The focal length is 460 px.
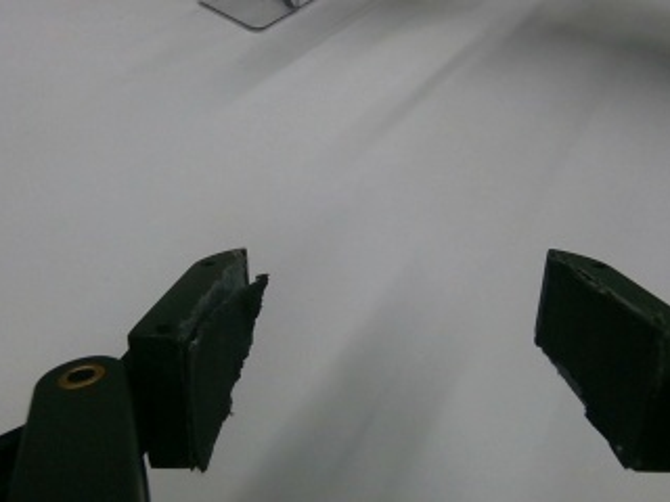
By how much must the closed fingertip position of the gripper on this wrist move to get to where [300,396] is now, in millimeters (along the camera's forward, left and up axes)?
(62, 28, -48)

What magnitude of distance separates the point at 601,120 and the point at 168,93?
0.27 meters

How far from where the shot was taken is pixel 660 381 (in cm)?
6.6

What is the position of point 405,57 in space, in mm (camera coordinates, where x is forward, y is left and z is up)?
(308, -48, 133)

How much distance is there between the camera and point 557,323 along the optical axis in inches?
3.60

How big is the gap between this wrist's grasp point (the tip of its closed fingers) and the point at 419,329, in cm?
8.9

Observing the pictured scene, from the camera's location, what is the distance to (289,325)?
192mm

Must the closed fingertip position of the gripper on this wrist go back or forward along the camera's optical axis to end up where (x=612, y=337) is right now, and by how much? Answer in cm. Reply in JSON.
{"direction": "back", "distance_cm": 3.7}

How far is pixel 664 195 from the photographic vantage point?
0.836ft

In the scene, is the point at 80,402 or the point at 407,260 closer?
the point at 80,402

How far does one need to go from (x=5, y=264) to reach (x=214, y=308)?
0.543 feet

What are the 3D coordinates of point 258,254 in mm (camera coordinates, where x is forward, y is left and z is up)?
(211, 35, -1)

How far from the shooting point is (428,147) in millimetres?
260

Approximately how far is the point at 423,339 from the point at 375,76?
0.598 ft

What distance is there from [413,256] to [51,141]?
0.636 feet

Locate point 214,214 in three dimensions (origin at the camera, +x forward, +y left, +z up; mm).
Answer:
(221, 57, 18)

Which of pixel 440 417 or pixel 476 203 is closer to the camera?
pixel 440 417

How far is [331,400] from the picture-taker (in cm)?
17.6

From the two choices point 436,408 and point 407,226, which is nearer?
point 436,408

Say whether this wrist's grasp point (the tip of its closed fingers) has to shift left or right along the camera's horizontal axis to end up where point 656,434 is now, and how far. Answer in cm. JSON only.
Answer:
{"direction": "right", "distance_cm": 3.6}

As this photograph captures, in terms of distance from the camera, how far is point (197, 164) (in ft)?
0.78

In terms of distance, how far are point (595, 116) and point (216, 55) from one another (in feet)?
0.82

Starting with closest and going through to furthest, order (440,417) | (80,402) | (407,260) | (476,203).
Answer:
(80,402) → (440,417) → (407,260) → (476,203)

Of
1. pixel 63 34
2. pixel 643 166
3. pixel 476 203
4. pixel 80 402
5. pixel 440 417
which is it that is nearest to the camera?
pixel 80 402

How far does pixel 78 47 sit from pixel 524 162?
279mm

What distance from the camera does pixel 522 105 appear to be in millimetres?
289

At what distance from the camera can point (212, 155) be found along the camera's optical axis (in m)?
0.24
